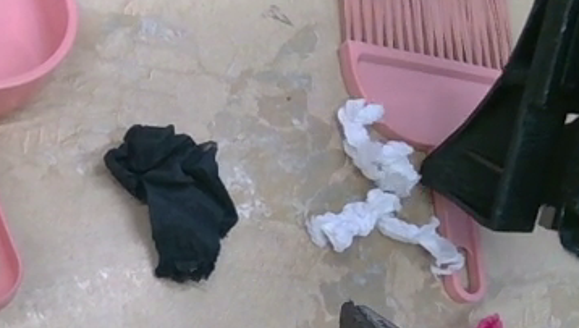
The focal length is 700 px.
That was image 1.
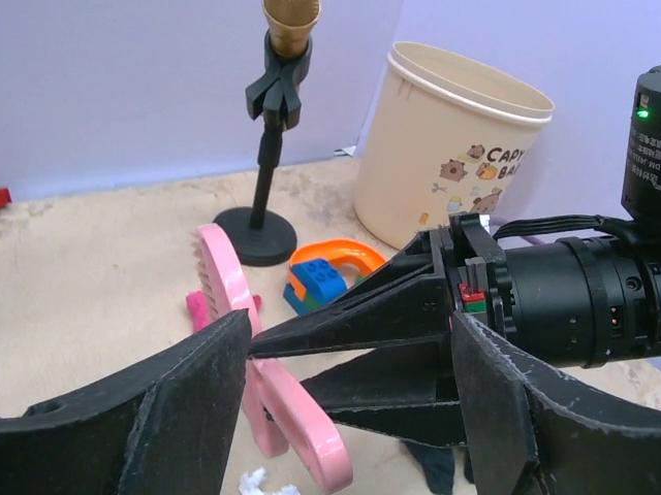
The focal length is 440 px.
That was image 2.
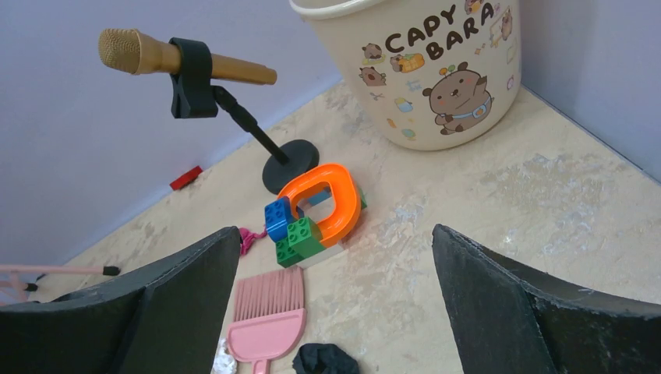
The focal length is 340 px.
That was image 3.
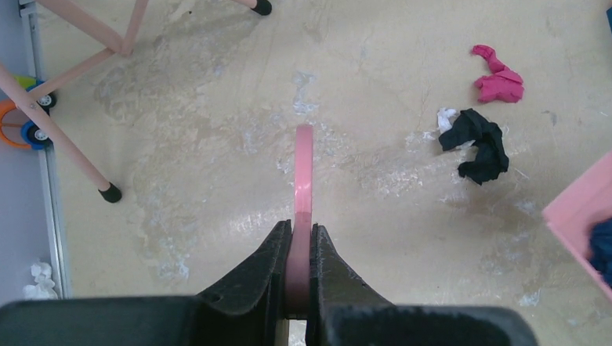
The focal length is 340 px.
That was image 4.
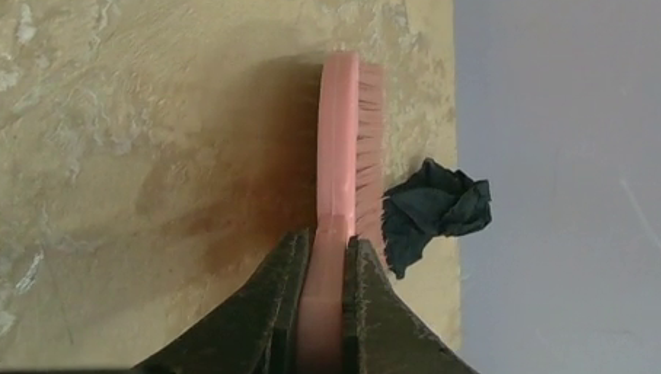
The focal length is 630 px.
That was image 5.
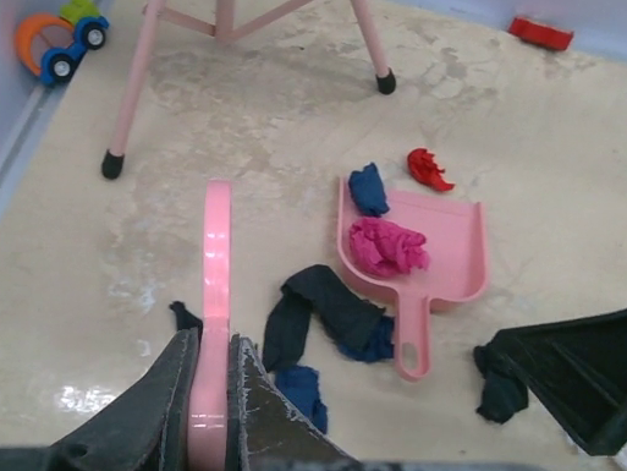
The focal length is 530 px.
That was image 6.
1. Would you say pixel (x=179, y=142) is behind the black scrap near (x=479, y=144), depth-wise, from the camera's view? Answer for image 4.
yes
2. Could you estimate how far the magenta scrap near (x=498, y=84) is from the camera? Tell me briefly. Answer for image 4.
That's 0.372 meters.
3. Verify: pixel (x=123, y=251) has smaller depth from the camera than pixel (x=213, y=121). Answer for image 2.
yes
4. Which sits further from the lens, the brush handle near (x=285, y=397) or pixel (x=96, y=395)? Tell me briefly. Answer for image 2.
The brush handle near (x=285, y=397), I'd say.
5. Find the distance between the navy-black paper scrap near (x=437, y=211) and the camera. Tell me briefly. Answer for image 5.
Estimated at 0.310 meters.
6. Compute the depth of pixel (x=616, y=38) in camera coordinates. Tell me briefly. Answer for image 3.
The depth is 0.305 meters.
